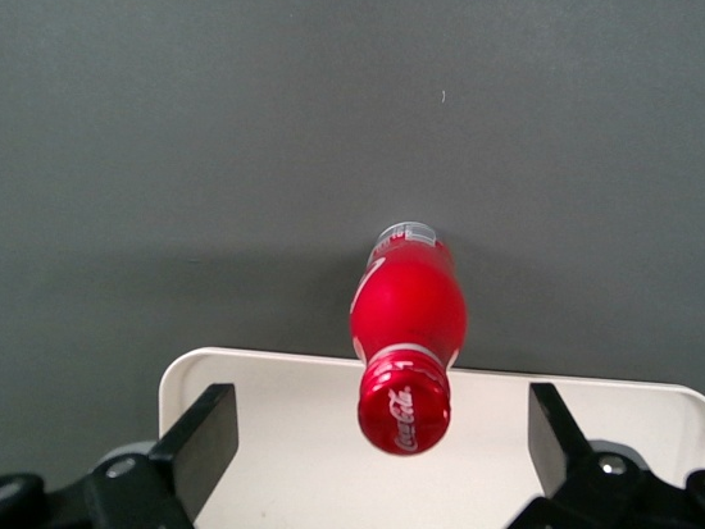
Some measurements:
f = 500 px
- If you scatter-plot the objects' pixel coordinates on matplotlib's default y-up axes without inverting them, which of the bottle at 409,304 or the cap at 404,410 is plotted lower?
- the bottle
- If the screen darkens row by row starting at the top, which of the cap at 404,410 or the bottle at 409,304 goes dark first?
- the bottle
